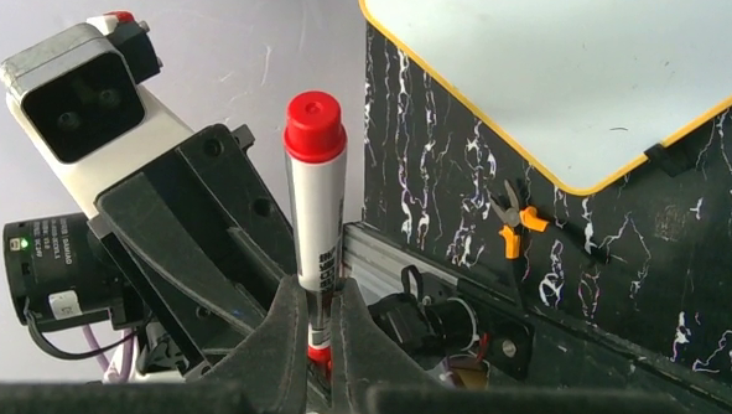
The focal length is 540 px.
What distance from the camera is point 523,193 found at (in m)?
0.586

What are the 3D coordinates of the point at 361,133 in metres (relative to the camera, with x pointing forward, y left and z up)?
(0.864, 0.009, 0.117)

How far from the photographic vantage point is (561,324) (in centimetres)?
56.1

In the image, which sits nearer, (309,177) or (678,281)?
(309,177)

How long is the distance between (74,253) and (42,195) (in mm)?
450

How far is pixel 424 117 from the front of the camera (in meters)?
0.717

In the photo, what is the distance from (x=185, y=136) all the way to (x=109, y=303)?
0.148 meters

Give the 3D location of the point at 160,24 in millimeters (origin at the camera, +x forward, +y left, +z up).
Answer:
(709, 278, 247)

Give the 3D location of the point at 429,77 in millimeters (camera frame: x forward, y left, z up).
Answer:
(702, -80, 167)

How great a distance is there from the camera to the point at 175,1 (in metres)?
0.713

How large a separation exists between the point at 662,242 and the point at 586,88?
0.482 feet

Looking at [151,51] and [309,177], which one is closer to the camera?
[309,177]

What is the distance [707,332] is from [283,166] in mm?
598

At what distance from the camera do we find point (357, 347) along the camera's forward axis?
0.093 m

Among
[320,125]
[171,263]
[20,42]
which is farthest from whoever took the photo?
[20,42]

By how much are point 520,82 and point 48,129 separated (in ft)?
1.216

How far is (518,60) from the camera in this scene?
1.473 ft

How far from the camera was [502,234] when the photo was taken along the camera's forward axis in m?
0.614

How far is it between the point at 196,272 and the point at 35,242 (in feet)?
0.586

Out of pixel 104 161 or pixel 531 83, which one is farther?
pixel 531 83

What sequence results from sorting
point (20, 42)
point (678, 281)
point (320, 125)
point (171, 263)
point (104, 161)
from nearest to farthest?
point (320, 125) → point (171, 263) → point (104, 161) → point (678, 281) → point (20, 42)

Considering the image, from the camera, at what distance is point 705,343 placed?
44.2 centimetres

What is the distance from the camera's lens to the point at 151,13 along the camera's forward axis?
0.700 m
